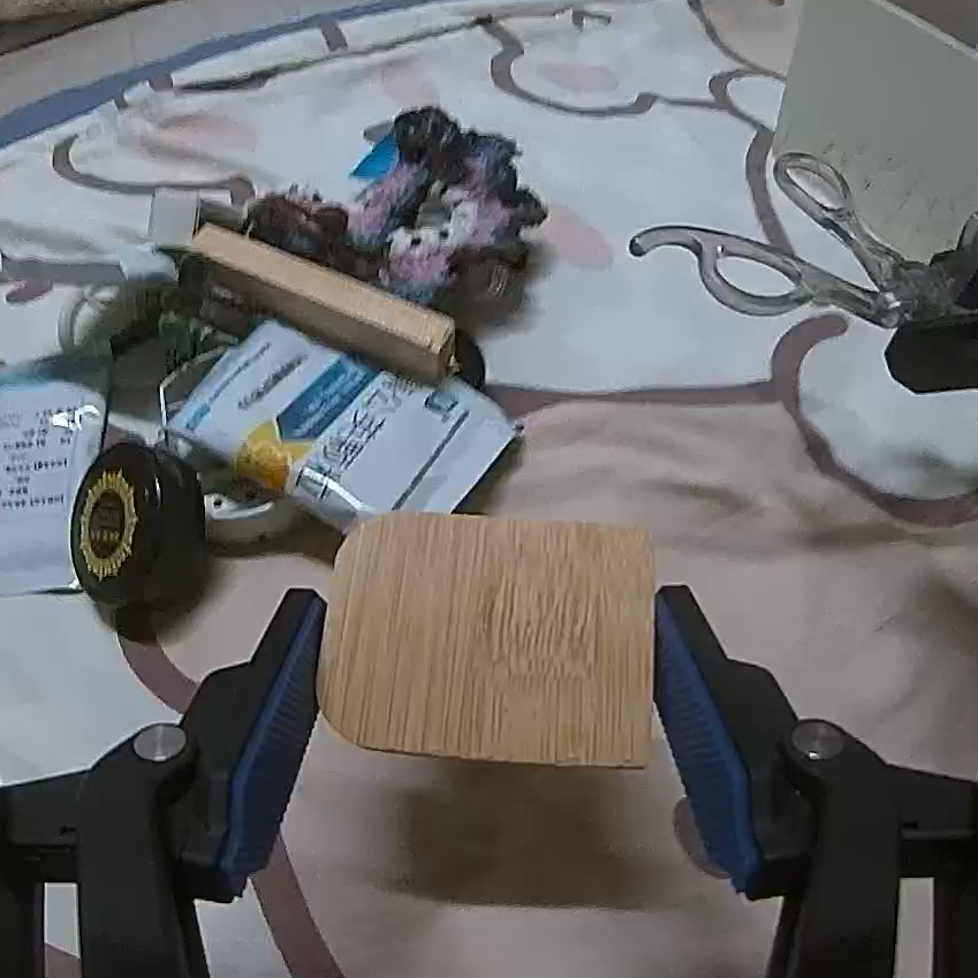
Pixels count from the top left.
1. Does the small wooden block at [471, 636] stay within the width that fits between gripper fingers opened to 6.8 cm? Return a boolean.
true
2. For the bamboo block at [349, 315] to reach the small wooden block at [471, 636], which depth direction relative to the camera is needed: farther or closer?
closer
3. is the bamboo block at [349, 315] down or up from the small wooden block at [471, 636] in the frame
up
